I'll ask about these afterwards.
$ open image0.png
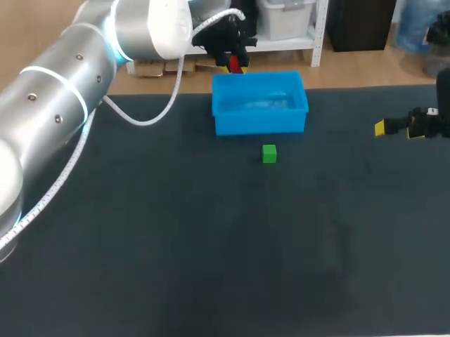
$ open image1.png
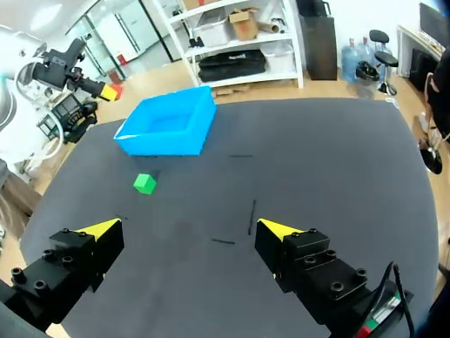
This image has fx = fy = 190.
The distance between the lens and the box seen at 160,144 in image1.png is 15 inches.
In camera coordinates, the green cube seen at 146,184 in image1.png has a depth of 13 inches.
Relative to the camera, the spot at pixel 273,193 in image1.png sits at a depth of 11 inches.
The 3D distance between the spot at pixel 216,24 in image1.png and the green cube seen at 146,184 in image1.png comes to 60 inches.
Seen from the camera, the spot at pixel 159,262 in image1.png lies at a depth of 10 inches.
